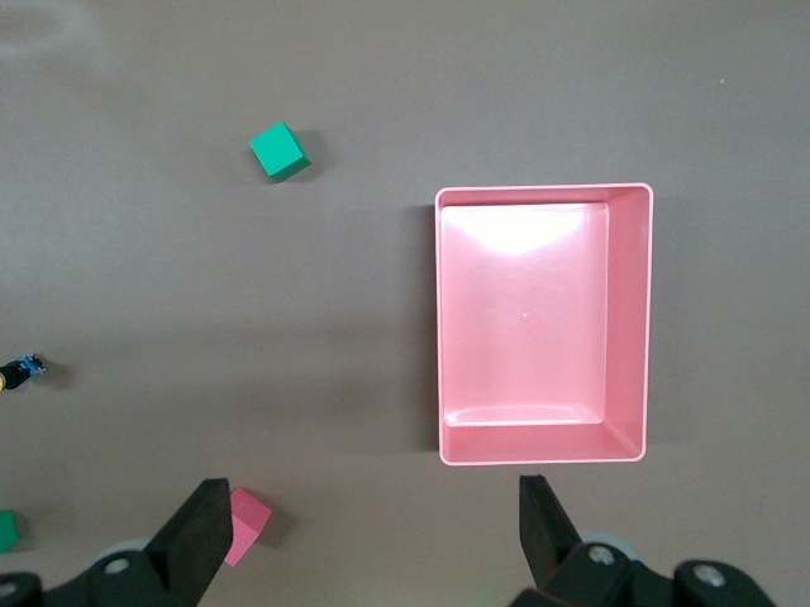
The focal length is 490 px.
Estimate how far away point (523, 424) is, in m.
0.67
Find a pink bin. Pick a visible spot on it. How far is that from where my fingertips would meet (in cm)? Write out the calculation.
Where the fingertips would meet: at (375, 483), depth: about 16.4 cm
Pink bin: at (629, 316), depth: about 59.2 cm
Forward = object depth - fingertip depth = 59.2 - 16.4 = 42.8 cm
Right of the fingertips: about 27.9 cm
Down from the fingertips: about -4.6 cm
Distance = sqrt(forward^2 + right^2 + down^2) = sqrt(42.8^2 + 27.9^2 + (-4.6)^2) = 51.3 cm
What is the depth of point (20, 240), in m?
0.66
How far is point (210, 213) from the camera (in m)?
0.65
